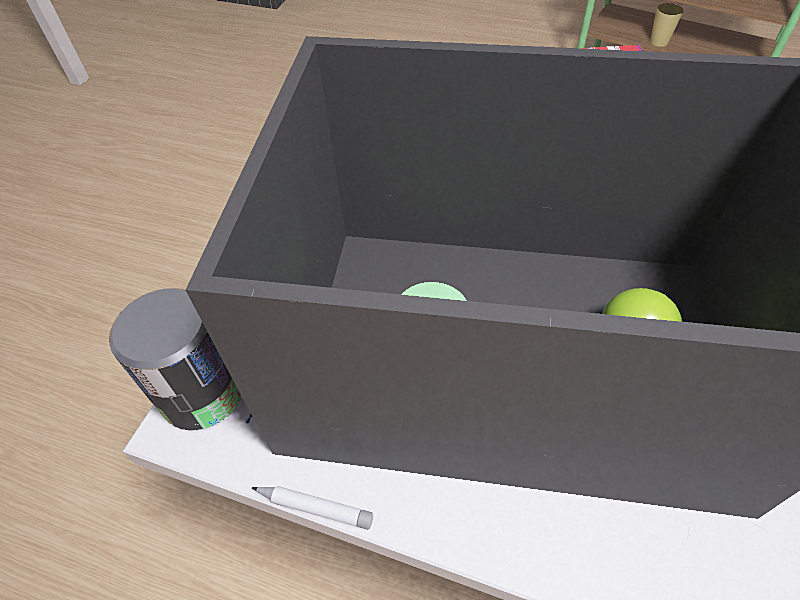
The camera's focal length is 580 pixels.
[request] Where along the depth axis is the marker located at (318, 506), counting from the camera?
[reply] 440 millimeters
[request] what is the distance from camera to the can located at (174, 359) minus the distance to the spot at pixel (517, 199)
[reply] -135 millimeters
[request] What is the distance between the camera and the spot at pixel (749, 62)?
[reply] 417 millimeters
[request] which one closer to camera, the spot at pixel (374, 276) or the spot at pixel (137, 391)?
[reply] The spot at pixel (374, 276)
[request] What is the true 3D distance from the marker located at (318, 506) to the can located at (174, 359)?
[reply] 154 millimeters
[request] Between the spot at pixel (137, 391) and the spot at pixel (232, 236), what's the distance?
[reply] 1101 millimeters
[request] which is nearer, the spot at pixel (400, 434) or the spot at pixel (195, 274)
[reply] The spot at pixel (195, 274)
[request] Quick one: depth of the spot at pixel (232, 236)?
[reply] 333 millimeters
